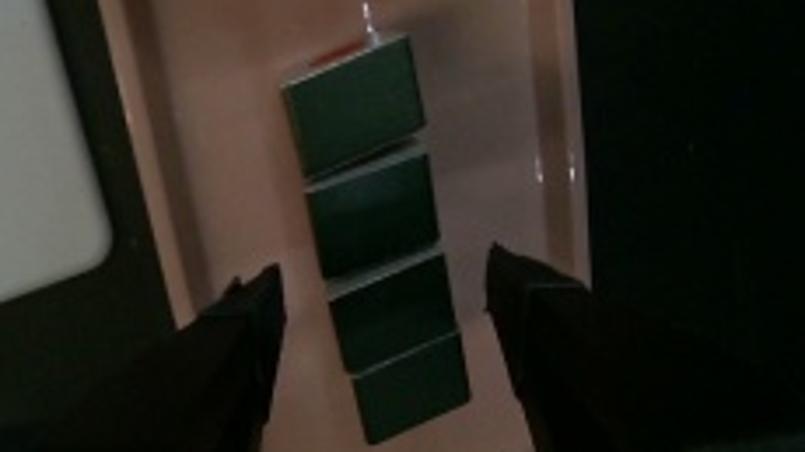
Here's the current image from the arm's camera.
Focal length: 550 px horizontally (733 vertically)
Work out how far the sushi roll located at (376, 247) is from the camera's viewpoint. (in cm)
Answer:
15.8 cm.
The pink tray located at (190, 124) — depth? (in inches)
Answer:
7.1 in.
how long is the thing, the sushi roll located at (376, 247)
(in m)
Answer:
0.034 m.
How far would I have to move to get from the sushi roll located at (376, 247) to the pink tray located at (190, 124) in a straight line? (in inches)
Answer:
2.8 in.
